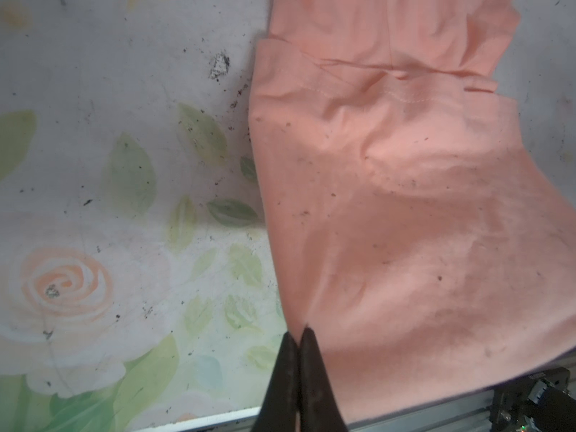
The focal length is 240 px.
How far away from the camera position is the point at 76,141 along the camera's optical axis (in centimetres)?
14.7

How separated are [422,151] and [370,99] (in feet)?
0.182

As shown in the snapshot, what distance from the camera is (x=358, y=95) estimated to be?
17.6 cm

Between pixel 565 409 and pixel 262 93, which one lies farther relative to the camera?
pixel 565 409

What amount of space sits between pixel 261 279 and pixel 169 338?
7.3 centimetres

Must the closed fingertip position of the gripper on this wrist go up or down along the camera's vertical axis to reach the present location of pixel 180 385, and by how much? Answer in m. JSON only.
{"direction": "down", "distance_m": 0.069}

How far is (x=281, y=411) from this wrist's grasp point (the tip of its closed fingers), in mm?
35

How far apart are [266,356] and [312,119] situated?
0.179 metres

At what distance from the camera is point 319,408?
6.1cm

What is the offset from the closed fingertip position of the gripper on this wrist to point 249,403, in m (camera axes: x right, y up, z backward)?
(-0.035, -0.097, -0.113)

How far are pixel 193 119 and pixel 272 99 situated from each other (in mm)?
54

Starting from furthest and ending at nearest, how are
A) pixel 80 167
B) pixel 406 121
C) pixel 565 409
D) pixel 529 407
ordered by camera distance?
pixel 529 407, pixel 565 409, pixel 406 121, pixel 80 167

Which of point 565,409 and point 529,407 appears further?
point 529,407

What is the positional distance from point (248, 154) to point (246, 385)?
0.570ft

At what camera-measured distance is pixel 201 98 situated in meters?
0.165

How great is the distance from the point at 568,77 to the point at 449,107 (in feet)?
0.991

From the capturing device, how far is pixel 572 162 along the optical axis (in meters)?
0.336

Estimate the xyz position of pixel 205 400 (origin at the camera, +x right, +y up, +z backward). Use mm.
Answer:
(-63, -133, -195)

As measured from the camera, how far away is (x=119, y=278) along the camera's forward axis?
0.164 m

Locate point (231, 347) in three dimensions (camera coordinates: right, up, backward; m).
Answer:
(-0.044, -0.096, -0.196)

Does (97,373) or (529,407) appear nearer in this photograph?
(97,373)

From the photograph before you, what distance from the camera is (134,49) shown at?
150 mm

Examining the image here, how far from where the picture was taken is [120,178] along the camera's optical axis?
0.515 feet

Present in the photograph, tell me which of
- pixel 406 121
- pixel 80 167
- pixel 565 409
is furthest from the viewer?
pixel 565 409

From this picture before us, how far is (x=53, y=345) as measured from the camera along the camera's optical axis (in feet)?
0.518

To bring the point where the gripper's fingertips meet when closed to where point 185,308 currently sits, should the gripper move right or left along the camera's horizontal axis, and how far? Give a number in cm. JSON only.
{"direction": "left", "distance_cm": 7.7}

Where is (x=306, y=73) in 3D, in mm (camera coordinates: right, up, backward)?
(13, 94, -169)
